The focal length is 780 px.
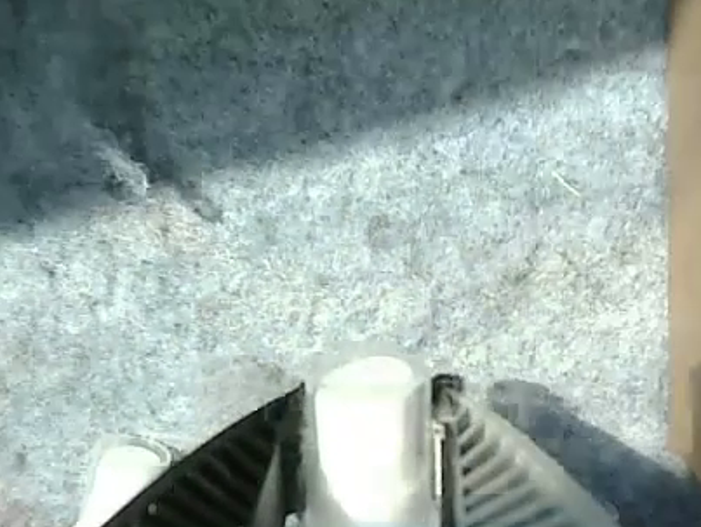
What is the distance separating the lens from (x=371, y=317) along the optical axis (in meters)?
0.18

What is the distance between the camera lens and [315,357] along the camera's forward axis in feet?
0.60

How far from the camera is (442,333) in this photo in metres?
0.18

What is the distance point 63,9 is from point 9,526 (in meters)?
0.13

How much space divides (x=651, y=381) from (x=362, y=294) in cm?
6.7

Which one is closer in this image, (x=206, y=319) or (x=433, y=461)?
(x=433, y=461)

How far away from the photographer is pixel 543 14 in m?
0.17

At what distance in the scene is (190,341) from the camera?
0.19m

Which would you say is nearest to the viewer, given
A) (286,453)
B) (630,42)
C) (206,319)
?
(286,453)

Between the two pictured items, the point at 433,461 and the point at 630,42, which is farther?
the point at 630,42

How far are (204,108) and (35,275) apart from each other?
0.06 m

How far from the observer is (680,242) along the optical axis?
159mm

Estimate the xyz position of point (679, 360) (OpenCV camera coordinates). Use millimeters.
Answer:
(69, 20, 165)

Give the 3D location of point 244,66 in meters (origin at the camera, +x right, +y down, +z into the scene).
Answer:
(-0.023, -0.043, 0.175)

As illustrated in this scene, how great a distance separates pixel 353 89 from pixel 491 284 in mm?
53

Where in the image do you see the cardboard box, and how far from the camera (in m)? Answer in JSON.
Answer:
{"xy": [696, 145], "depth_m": 0.144}

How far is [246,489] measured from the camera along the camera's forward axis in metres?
0.11

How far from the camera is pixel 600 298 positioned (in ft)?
0.57
